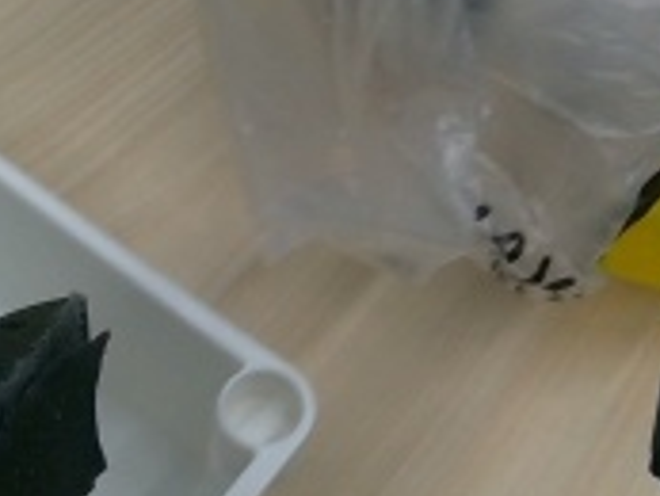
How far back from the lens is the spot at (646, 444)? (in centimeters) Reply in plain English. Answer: 24.8 cm, roughly.
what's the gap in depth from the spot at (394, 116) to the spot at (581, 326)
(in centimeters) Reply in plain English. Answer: Around 6.7 cm, I think.
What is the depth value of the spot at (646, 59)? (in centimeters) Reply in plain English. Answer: Roughly 23.0 cm from the viewpoint.
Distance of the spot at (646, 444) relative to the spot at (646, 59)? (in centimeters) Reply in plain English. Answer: It comes to 11.2 cm.
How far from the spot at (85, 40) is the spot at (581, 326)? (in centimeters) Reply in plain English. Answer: Approximately 20.8 cm.
